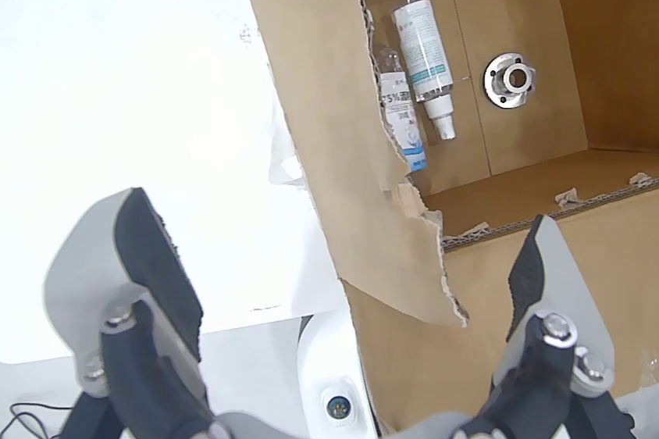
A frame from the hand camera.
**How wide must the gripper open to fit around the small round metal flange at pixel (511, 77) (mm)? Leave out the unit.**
52

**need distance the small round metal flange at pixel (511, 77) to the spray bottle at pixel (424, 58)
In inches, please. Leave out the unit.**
4.0

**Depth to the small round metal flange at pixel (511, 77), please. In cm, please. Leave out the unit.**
38.8

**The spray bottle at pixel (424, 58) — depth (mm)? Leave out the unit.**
360

